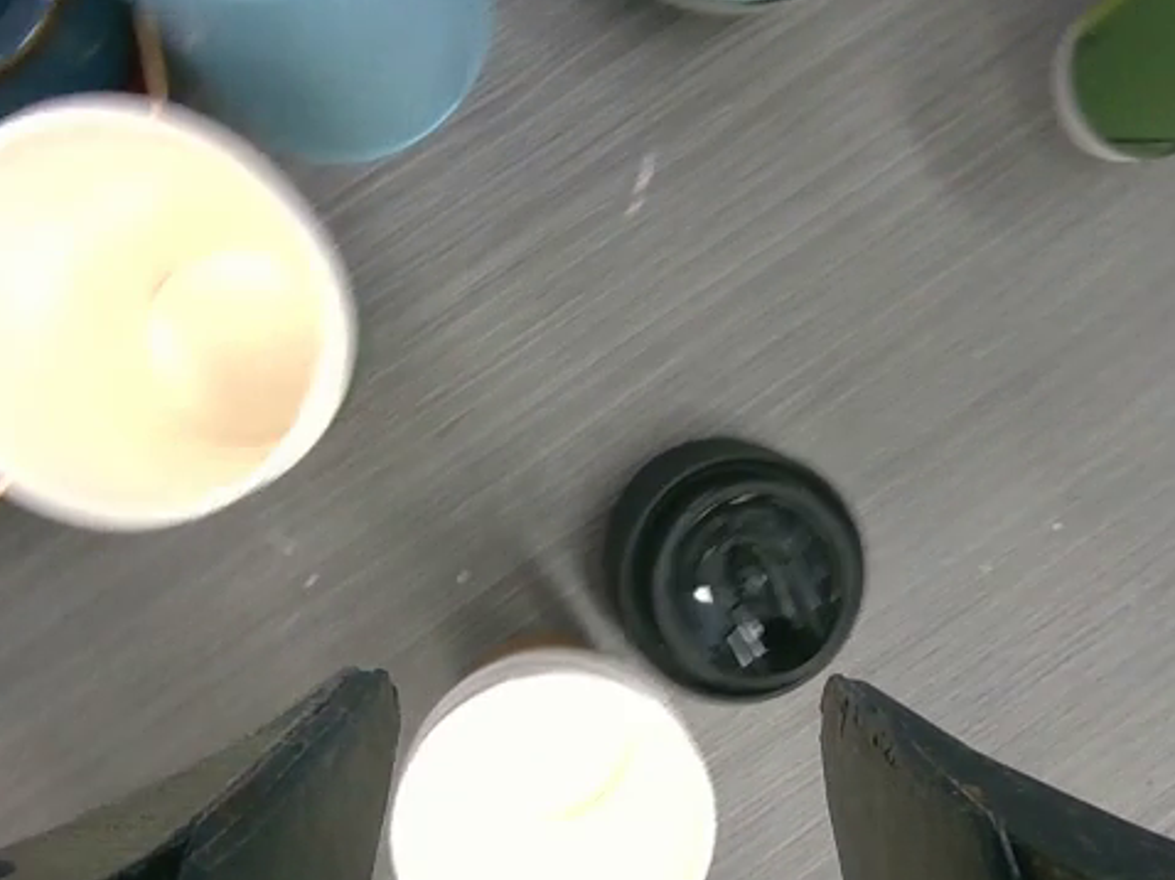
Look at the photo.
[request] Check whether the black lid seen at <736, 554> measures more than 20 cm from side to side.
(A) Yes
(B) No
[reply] (B)
